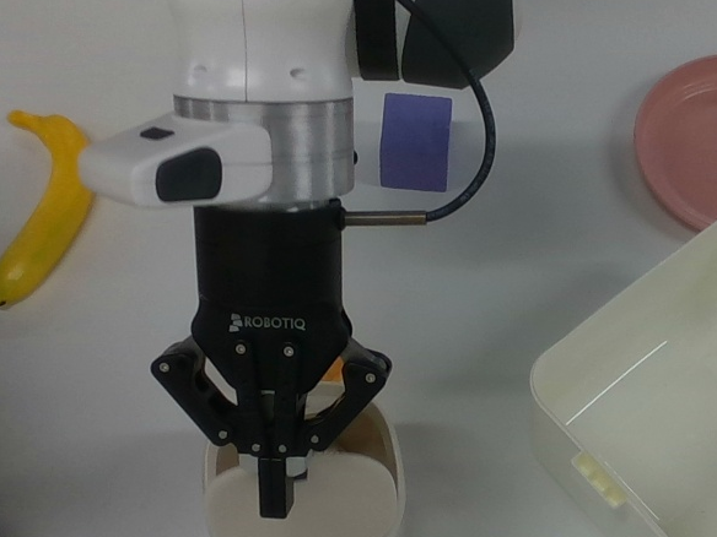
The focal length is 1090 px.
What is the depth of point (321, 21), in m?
0.51
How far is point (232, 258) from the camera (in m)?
0.53
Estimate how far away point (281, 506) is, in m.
0.60
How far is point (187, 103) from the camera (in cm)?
51.7
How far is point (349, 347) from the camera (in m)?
0.57
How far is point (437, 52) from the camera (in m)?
0.58
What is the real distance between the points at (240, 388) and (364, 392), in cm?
6.5
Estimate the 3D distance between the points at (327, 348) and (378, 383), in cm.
3.2
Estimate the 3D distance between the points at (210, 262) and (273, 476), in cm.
12.6
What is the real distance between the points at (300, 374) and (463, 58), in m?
0.19
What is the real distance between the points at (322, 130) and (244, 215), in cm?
7.5
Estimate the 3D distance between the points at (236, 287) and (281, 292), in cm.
2.2
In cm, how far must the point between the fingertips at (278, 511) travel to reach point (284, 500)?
1.8
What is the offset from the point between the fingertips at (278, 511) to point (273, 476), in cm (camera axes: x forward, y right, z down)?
-1.8, 0.0, -2.2
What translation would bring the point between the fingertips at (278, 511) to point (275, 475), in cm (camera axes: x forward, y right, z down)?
-1.9, 0.2, -2.3
